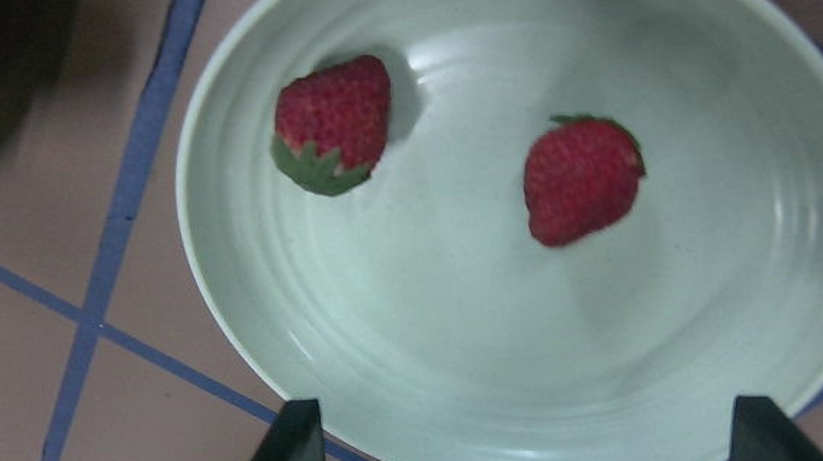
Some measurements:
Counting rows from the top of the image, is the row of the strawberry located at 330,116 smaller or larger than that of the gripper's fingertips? Smaller.
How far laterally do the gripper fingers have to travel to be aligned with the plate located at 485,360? 1 cm to the left.
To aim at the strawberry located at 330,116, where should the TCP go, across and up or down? 5 cm to the left; 7 cm up.
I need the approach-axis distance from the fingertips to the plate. 8 cm.
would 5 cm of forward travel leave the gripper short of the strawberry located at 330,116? No.
